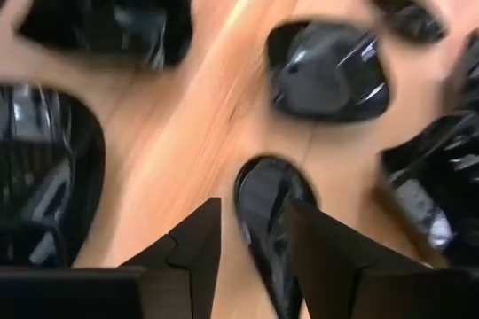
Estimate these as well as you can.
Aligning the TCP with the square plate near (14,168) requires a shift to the left.
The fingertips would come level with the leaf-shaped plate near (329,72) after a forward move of 99 mm.
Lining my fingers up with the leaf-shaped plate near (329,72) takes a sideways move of 55 mm right.
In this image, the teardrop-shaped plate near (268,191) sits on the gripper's right.
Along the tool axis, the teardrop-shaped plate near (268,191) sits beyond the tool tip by 43 mm.
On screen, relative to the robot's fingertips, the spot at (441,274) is lower.
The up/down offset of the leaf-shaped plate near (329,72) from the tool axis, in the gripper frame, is 47 mm up.
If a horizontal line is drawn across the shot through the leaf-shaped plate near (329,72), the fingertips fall below it.
